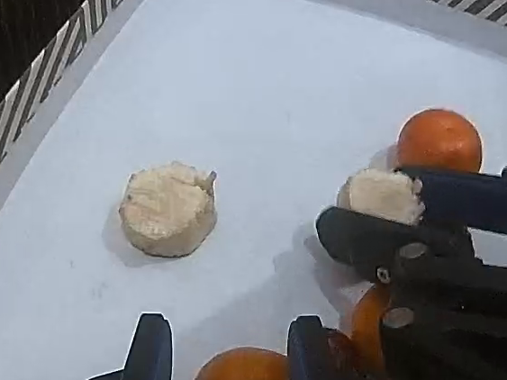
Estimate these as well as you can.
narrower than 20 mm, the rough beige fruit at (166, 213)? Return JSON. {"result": false}
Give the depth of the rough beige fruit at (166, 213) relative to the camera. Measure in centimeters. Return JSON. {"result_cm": 18}
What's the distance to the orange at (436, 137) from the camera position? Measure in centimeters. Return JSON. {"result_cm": 20}
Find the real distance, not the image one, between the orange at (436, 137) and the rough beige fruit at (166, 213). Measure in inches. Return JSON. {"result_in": 4}
